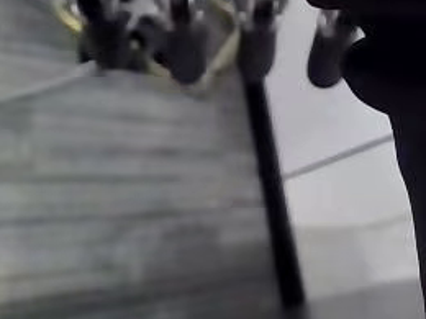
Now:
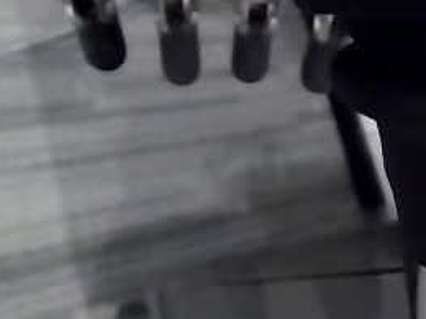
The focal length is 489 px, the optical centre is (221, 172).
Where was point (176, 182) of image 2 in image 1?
[105, 255]
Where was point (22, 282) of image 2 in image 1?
out of view
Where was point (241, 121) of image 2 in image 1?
[177, 202]
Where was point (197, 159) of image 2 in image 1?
[130, 234]
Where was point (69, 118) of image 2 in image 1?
[8, 179]
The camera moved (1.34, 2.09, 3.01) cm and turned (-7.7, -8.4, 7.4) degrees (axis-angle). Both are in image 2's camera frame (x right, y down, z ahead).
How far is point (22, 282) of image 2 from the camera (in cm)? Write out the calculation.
In image 1: out of view, so can't triangulate
Estimated depth ~ 55.6 cm
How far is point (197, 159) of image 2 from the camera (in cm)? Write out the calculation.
In image 1: (130, 234)
Lens distortion: small
Without the rotation = (130, 234) rotated by (7.7, 8.4, -7.4) degrees = (207, 174)
Shift in y = 174 - 159 = 15 px
Pixels from centre = 174 - 172 = 2 px
Depth = (focal length * move down - pixels from centre * move ahead) / shift = (489 * 2.09 - 2 * 3.01) / 15 = (1022.01 - 6.02) / 15 = 1015.99 / 15 = 67.7 cm
